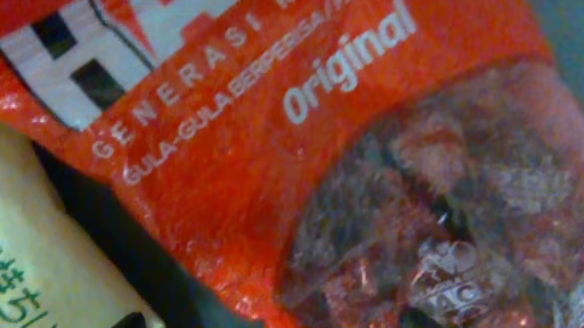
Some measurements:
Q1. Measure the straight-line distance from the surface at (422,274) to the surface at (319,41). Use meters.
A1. 0.058

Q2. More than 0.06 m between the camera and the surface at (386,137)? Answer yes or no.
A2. yes

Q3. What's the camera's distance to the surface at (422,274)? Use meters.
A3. 0.101

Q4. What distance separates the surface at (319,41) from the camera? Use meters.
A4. 0.090

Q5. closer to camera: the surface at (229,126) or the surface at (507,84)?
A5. surface at (229,126)

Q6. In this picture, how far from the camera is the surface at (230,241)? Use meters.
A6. 0.090

